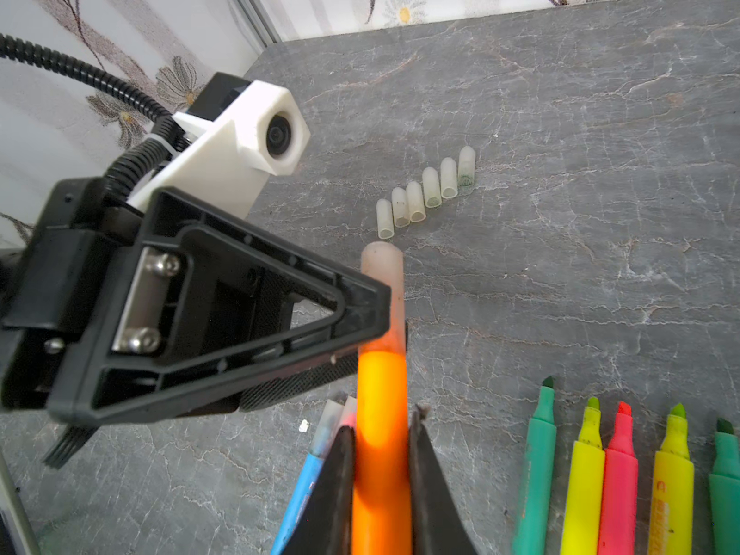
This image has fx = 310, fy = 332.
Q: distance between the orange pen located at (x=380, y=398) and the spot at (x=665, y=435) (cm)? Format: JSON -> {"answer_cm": 18.6}
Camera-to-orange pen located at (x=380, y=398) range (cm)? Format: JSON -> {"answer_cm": 8.8}
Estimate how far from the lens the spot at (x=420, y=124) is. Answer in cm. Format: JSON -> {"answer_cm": 35.2}
